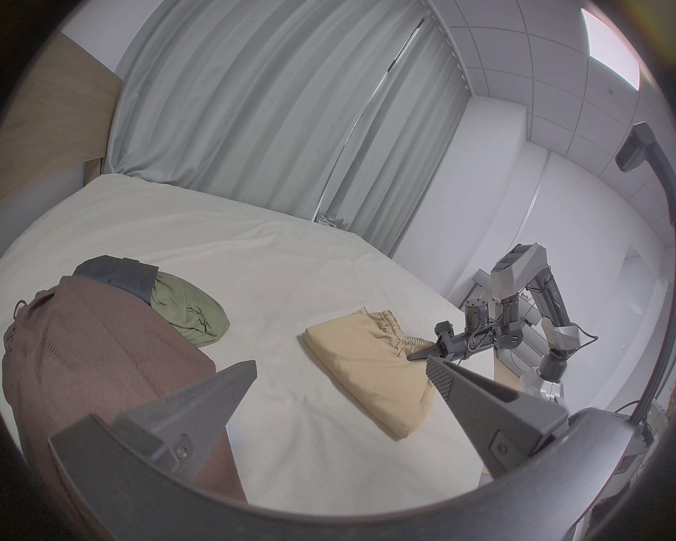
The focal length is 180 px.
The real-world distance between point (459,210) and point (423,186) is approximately 0.53m.
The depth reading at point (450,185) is 1.91m.
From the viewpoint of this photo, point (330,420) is 0.21m away.
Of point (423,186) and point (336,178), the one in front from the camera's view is point (336,178).
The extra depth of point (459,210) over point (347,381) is 1.64m.
